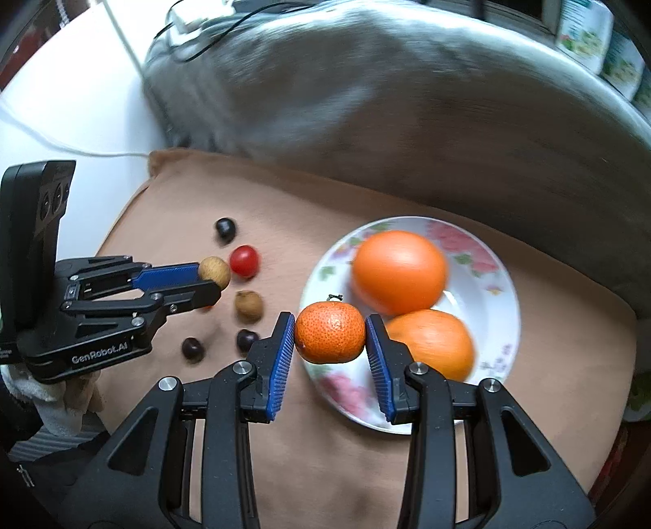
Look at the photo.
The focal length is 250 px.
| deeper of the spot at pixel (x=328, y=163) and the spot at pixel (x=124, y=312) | The spot at pixel (x=328, y=163). |
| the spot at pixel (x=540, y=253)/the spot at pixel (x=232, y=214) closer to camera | The spot at pixel (x=540, y=253). |
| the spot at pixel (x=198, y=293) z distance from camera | 14.9 cm. |
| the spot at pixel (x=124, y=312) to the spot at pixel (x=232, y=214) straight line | 21.3 cm. |
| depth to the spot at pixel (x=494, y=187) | 16.8 cm. |
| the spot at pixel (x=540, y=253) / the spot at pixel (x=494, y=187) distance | 10.0 cm. |
